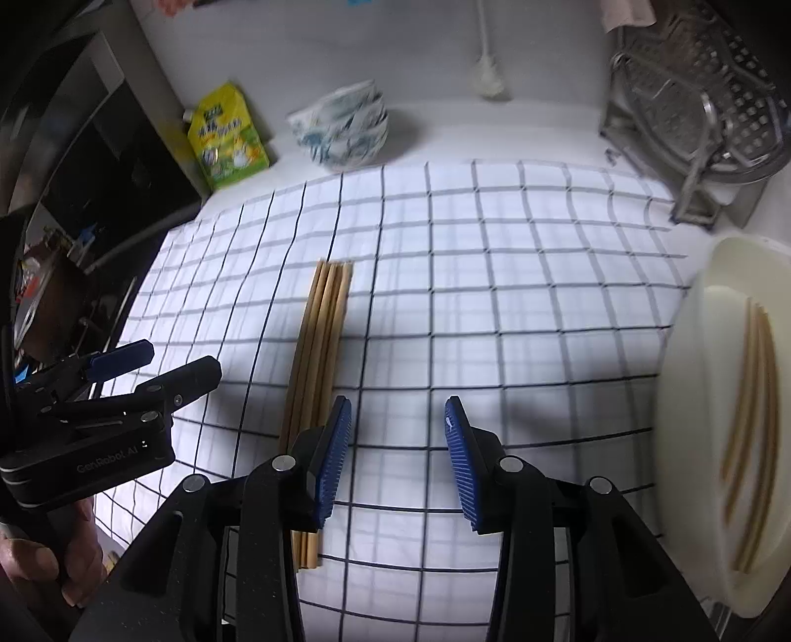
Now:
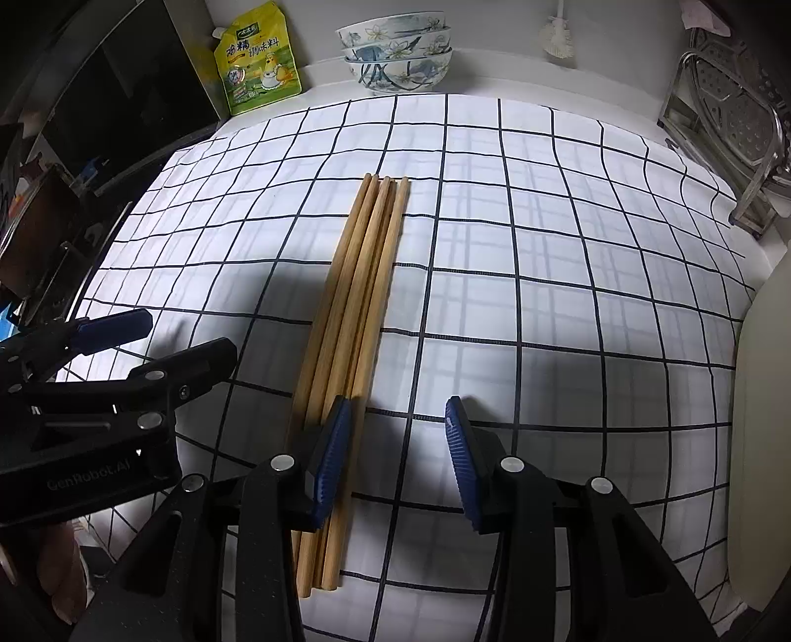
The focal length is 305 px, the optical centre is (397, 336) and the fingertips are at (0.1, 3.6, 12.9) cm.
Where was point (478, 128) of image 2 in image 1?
[410, 197]
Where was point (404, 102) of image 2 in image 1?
[348, 181]
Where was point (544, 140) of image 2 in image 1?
[468, 196]
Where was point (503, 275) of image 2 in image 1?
[422, 337]
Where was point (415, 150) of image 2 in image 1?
[358, 229]
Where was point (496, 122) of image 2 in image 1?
[424, 189]
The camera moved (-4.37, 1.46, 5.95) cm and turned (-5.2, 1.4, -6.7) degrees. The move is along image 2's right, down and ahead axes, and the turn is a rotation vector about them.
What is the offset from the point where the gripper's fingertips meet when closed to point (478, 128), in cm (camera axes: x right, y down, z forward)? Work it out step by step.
In image 1: (410, 197)
Lens distortion: too large to triangulate
Depth ≈ 20.5 cm
Right of the camera ≈ 6.9 cm
Down from the camera ≈ -17.5 cm
Offset = (right, down, depth) - fingertips = (6.9, -17.5, 20.5) - (0.1, 3.6, 12.9) = (6.8, -21.1, 7.6) cm
Is that point where the fingertips would close? no
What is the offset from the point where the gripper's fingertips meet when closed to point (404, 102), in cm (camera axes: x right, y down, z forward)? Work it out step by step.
In image 1: (348, 181)
Lens distortion: too large to triangulate
Depth ≈ 21.5 cm
Right of the camera ≈ 0.6 cm
Down from the camera ≈ -21.1 cm
Offset = (right, down, depth) - fingertips = (0.6, -21.1, 21.5) - (0.1, 3.6, 12.9) = (0.5, -24.7, 8.6) cm
Is that point where the fingertips would close? no
